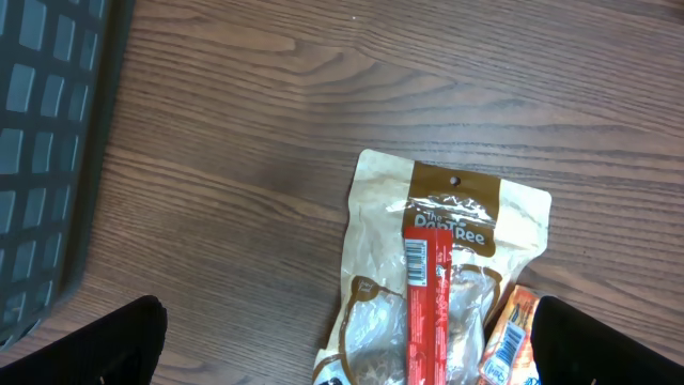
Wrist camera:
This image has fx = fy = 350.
**Robot self-check: advance 10 centimetres in gripper direction; still short of the snack bag at column 407, row 194? (Y/N)**
Y.

**What lateral correction lines the TCP up with the small barcode at column 417, row 245 (cm)? Leave out the unit. Count right as positive.**
5.4

**How far must the jaws travel forward to reach the level of the small barcode at column 417, row 245 (cm)? Leave out the unit.**
13.6

**Does the snack bag at column 407, row 194 appear on the left or right relative to the tool tip?**
right

